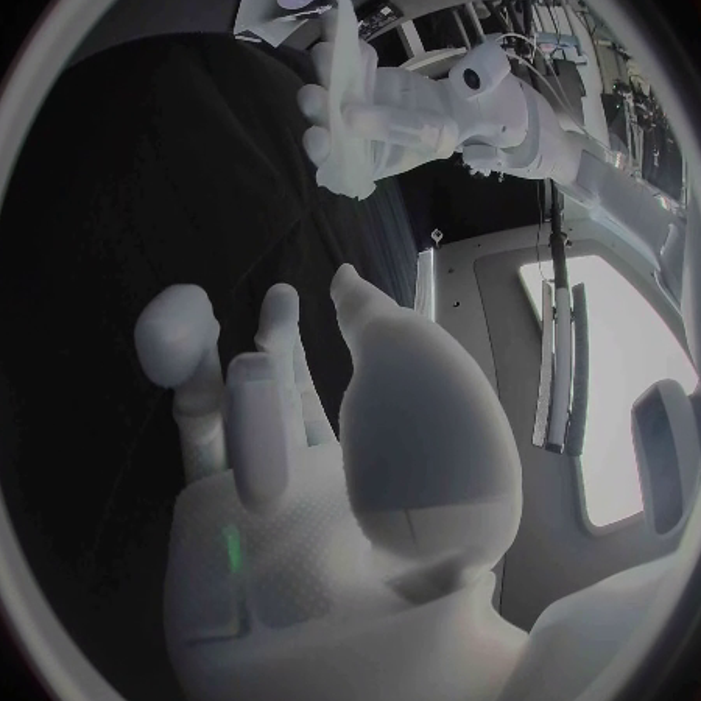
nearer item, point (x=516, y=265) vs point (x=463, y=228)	Point (x=516, y=265)
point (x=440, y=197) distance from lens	2.3 m
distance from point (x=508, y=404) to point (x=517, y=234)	1.9 m
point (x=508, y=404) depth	1.1 m
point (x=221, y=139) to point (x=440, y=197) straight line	2.7 m
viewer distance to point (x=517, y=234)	1.9 m
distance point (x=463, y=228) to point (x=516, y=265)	0.9 m
